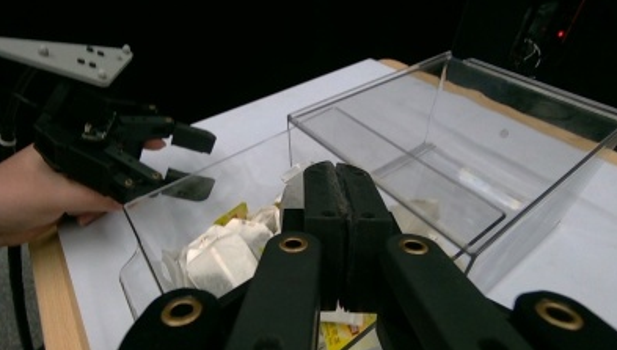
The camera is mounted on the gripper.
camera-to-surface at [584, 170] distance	22.2 cm
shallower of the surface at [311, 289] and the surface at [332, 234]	The surface at [311, 289]
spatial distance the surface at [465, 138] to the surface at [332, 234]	32.0 cm
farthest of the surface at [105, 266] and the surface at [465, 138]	The surface at [465, 138]
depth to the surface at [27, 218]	26.8 cm
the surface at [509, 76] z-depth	29.4 cm
